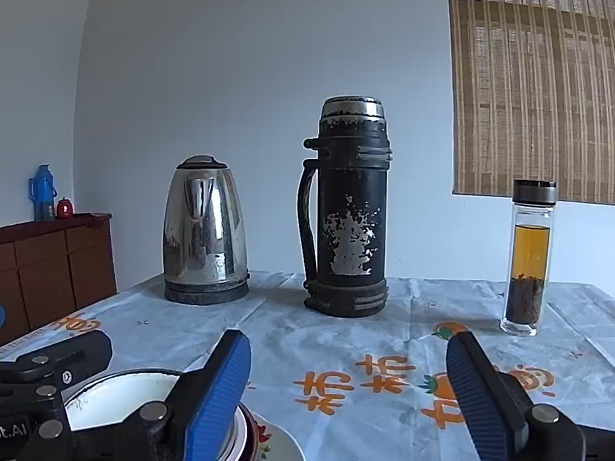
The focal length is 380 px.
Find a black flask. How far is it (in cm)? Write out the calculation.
Location: (347, 282)
Edges: (297, 205), (385, 207)
Span in pixels = √((385 − 297)² + (207 − 205)²) = 88 px
Real span ≈ 14.1 cm
Distance from the camera = focal length × real span ÷ span in pixels = 380 × 14.1 ÷ 88 = 60.9 cm
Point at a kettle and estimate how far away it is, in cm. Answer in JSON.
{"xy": [205, 246], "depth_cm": 60.0}
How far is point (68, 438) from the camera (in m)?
0.07
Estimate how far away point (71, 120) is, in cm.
212.7
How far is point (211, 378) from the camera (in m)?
0.10
